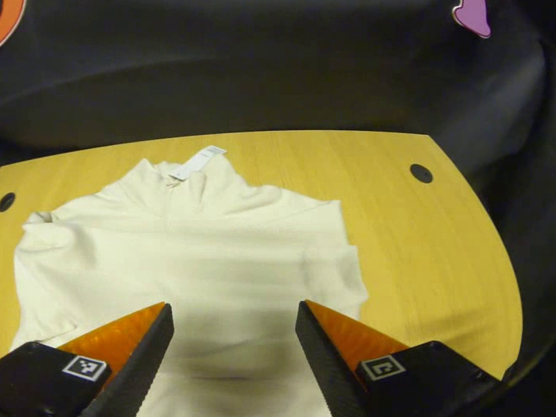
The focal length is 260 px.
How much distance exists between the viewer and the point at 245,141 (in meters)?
0.447

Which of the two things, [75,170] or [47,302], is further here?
[75,170]

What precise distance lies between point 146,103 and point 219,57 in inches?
5.77

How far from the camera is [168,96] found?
1.087 feet

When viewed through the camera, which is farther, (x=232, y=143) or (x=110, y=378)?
(x=232, y=143)

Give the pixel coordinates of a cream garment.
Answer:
(202, 264)

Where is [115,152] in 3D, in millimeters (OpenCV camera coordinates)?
(-314, -128, 406)

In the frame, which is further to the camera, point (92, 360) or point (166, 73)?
point (166, 73)

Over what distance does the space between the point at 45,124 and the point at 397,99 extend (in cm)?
68.3

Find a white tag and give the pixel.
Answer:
(198, 162)

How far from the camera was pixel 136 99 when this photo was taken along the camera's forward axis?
0.319m

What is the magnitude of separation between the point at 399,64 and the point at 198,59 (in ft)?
1.103

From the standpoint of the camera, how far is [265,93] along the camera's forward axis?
369 mm

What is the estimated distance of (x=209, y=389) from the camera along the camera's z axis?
0.181 m

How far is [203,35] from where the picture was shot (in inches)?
10.17

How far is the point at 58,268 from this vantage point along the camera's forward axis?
210mm

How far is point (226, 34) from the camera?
26.7cm

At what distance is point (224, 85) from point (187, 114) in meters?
0.087

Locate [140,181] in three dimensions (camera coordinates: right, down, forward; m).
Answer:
(-0.215, -0.049, 0.352)

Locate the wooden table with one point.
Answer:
[430,248]
